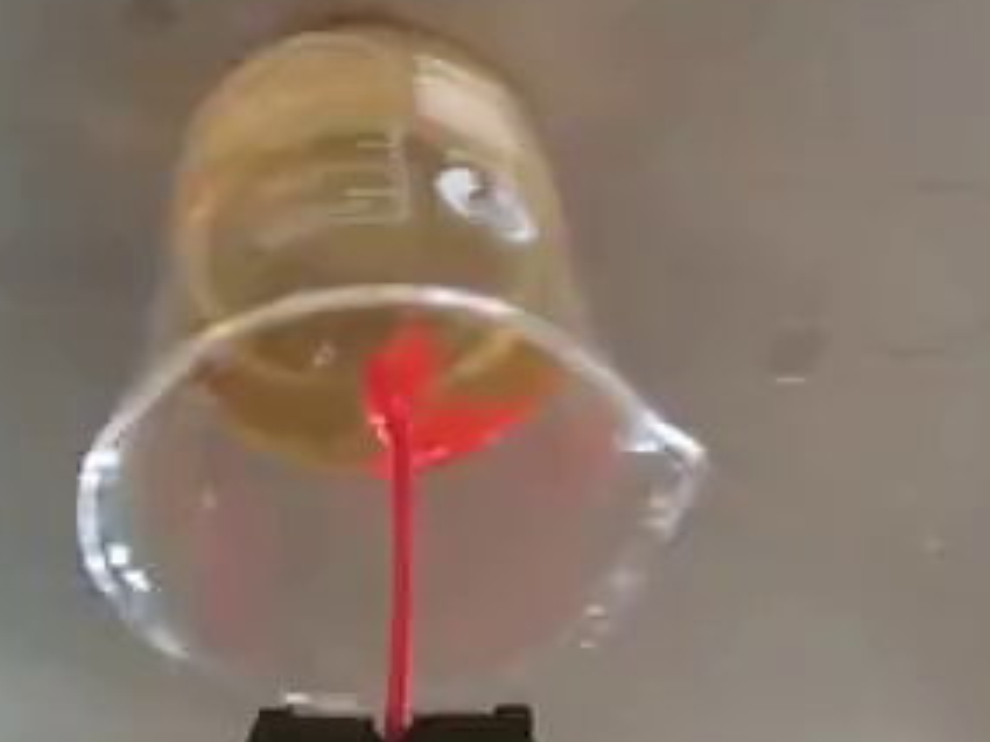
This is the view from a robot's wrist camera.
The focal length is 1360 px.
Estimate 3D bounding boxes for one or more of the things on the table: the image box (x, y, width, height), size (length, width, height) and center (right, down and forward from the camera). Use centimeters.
- clear glass beaker: [80, 24, 623, 683], [7.5, 7.4, 9.6], [-1.8, -0.8, 22.0] cm

